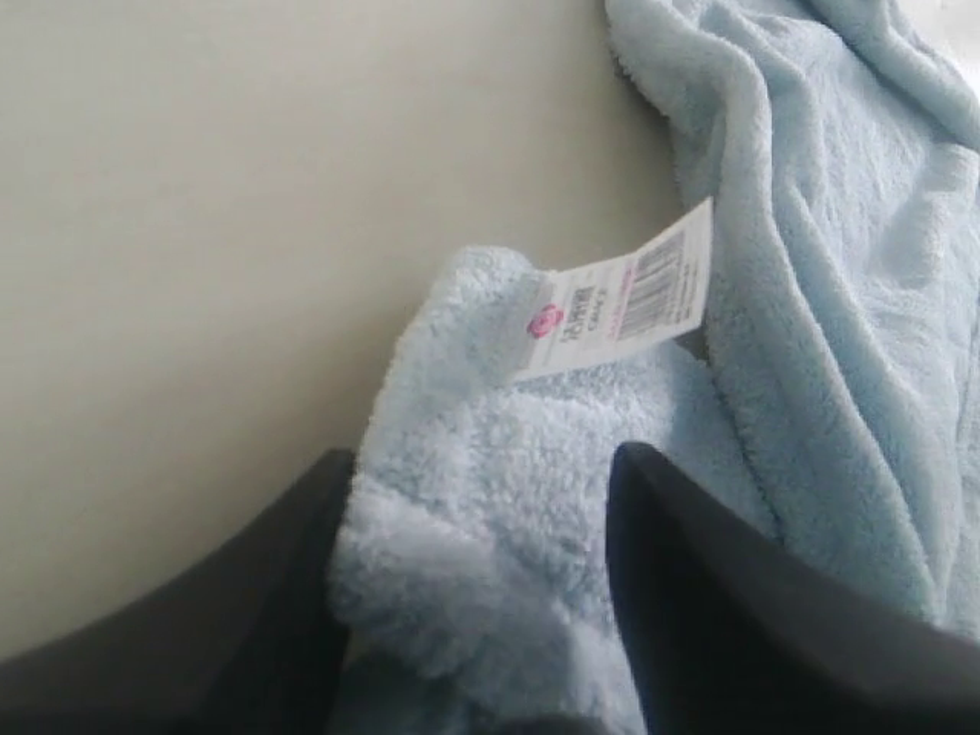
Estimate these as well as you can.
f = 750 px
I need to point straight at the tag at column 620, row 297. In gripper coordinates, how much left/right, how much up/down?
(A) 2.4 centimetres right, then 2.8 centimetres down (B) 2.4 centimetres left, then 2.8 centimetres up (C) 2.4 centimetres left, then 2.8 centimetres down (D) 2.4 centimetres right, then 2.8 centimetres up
(D) 2.4 centimetres right, then 2.8 centimetres up
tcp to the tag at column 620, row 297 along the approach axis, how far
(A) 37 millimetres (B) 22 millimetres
(A) 37 millimetres
